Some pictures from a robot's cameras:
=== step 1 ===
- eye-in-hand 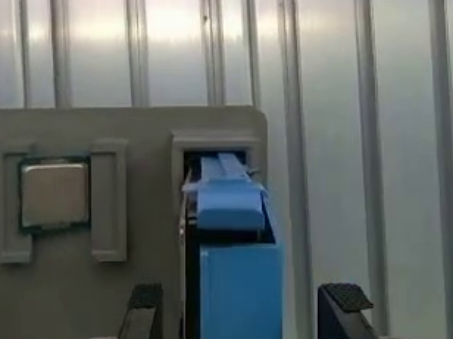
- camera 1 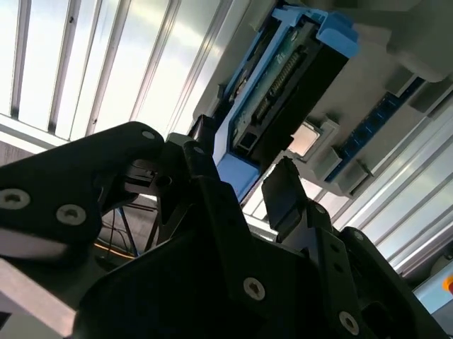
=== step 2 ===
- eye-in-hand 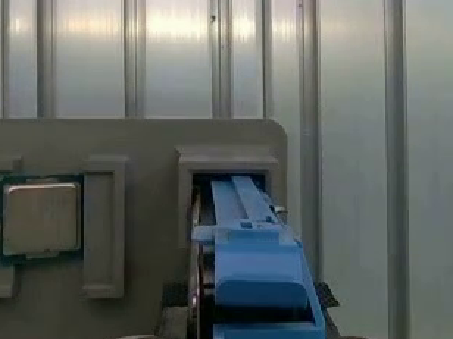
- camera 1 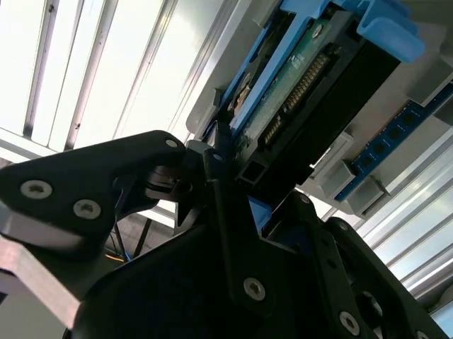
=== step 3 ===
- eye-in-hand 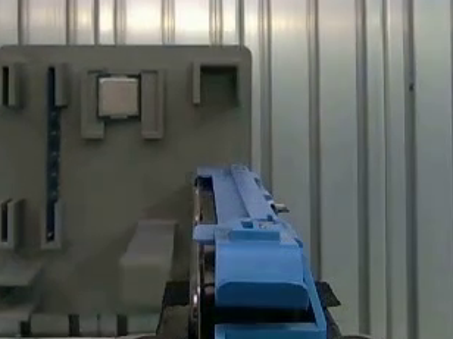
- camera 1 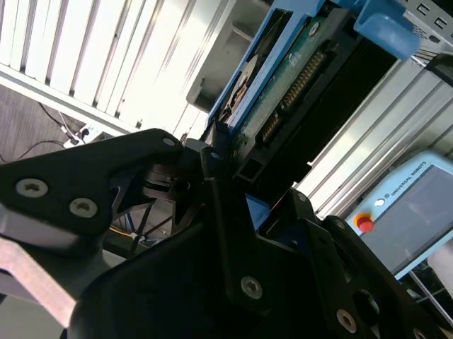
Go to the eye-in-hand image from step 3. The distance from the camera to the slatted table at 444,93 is 19.1 in.
